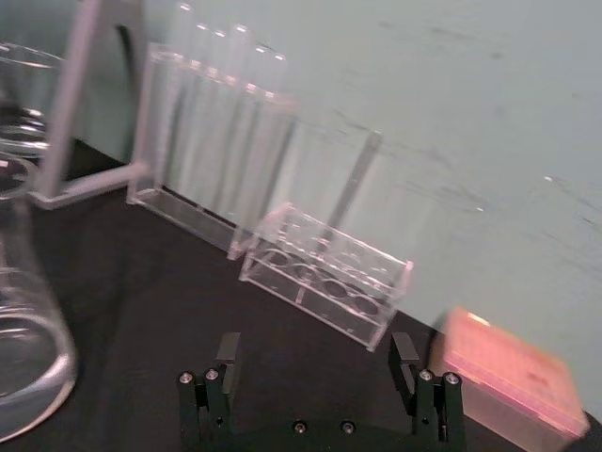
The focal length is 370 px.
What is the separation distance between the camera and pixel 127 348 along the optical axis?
0.280 metres

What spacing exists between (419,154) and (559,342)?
244 mm

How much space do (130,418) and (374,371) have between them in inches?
8.26

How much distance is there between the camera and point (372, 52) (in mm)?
363

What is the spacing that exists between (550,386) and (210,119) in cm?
44.6

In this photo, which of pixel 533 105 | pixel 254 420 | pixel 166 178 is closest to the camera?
pixel 254 420

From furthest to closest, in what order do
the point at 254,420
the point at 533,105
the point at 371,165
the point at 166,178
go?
the point at 166,178 > the point at 371,165 > the point at 533,105 > the point at 254,420

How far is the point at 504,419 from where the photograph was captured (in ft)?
1.042

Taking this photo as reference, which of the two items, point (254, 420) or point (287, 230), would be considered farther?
point (287, 230)

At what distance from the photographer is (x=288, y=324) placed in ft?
1.183

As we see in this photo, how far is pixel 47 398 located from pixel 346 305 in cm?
27.1

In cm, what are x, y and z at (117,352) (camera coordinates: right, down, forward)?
(-13.6, 9.5, 27.5)

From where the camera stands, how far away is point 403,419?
30.9 centimetres

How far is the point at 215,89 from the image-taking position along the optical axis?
0.431 metres

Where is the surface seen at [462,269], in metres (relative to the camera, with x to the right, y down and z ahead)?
(0.176, 0.047, 0.398)

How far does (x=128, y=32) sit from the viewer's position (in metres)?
0.385

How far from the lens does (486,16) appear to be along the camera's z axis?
318mm

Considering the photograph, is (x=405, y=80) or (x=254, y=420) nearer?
(x=254, y=420)

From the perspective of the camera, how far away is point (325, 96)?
0.396 m

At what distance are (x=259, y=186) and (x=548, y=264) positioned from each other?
0.324m

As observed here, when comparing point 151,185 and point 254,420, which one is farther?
point 151,185

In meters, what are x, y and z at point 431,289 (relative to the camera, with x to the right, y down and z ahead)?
(0.150, 0.072, 0.418)

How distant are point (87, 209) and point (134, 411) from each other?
25.6 centimetres
